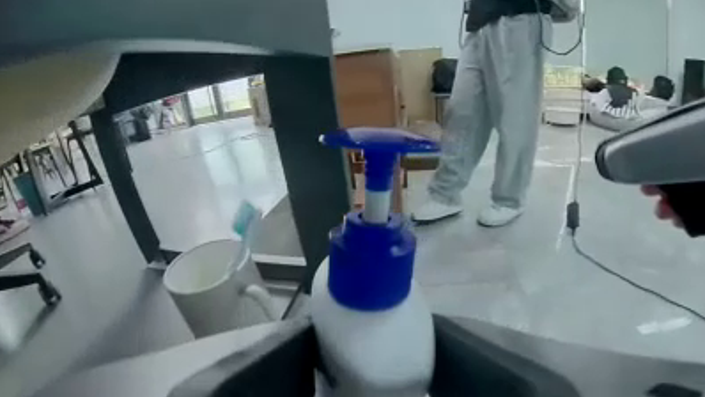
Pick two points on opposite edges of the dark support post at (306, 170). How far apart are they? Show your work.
Real size ≈ 5.9 cm
Opposite edges: (285, 174), (345, 165)
Size in pixels = √((345 - 285)² + (174 - 165)²) = 61 px
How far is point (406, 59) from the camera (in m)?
3.268
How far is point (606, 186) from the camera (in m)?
1.370
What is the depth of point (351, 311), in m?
0.079
